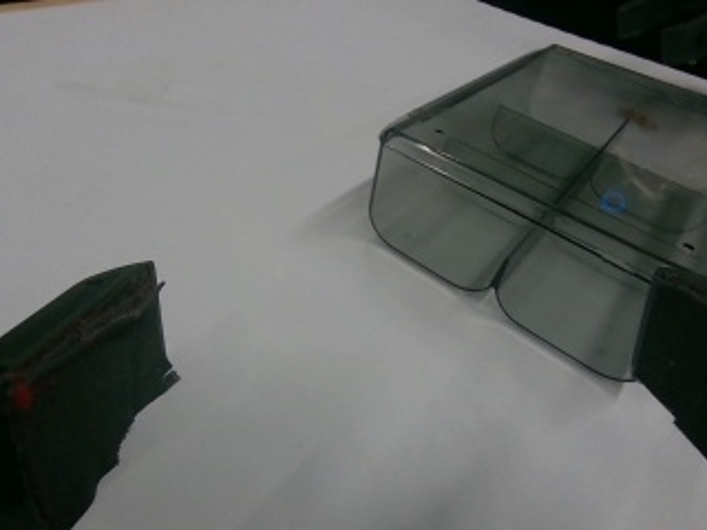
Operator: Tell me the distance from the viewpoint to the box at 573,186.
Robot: In camera coordinates, the box at 573,186 has a depth of 10.2 inches.
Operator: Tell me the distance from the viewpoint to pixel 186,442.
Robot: In camera coordinates, pixel 186,442 has a depth of 5.3 inches.
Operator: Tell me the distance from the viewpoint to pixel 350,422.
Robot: In camera coordinates, pixel 350,422 has a depth of 5.7 inches.
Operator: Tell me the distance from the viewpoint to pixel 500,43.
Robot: In camera coordinates, pixel 500,43 has a depth of 17.5 inches.
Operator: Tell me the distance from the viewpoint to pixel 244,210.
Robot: In camera coordinates, pixel 244,210 has a depth of 8.3 inches.
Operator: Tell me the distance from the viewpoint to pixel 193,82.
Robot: In camera coordinates, pixel 193,82 has a depth of 11.6 inches.
